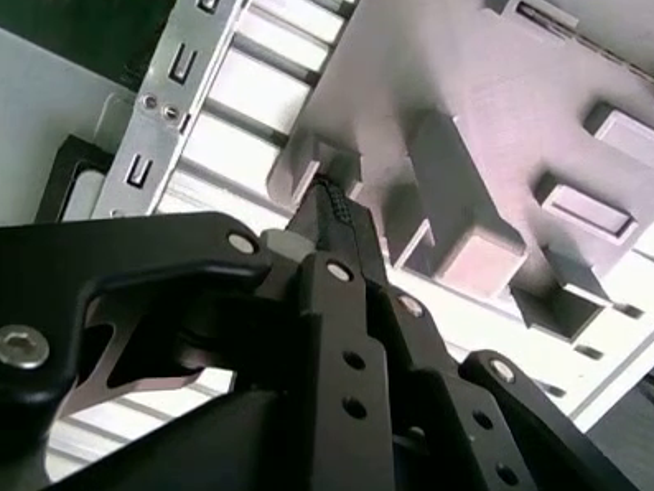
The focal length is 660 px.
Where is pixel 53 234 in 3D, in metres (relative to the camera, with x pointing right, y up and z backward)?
(-0.041, 0.002, -0.094)

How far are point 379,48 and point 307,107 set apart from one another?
0.050 metres

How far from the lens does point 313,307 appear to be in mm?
106

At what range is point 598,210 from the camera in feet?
1.267

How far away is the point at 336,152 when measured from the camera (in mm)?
368

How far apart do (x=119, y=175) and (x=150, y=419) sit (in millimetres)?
323

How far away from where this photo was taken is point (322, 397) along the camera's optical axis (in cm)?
8.5

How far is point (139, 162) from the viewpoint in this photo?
201 mm

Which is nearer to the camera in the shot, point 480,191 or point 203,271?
point 203,271

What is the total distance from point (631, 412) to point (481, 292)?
1.524 m

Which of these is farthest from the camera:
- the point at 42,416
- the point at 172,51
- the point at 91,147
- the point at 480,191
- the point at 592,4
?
the point at 592,4

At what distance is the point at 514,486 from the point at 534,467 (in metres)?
0.026

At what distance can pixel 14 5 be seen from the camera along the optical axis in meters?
0.212

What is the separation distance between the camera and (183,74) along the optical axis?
187 mm

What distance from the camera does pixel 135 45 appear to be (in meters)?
0.237

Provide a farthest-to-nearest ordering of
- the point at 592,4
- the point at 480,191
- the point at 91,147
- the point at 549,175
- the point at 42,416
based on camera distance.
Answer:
the point at 549,175 > the point at 592,4 > the point at 480,191 > the point at 91,147 > the point at 42,416

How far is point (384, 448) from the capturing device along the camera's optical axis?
81 millimetres

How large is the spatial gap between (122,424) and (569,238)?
340 mm

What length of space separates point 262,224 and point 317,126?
0.242 feet

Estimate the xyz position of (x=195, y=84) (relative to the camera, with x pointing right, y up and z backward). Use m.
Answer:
(-0.038, 0.046, -0.188)

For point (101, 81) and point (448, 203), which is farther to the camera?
point (448, 203)

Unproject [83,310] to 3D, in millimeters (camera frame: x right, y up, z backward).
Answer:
(-32, -9, -85)

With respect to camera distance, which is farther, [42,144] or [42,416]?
[42,144]
